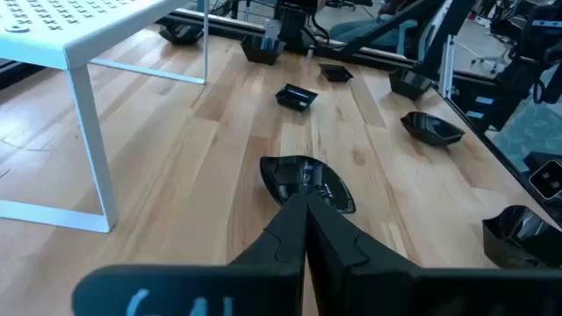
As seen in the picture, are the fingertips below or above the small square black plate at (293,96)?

below

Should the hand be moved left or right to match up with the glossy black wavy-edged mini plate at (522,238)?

right

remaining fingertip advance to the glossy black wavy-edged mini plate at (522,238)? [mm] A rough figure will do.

149

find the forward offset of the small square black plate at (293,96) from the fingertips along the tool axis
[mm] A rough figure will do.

384

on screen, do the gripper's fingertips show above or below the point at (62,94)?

below

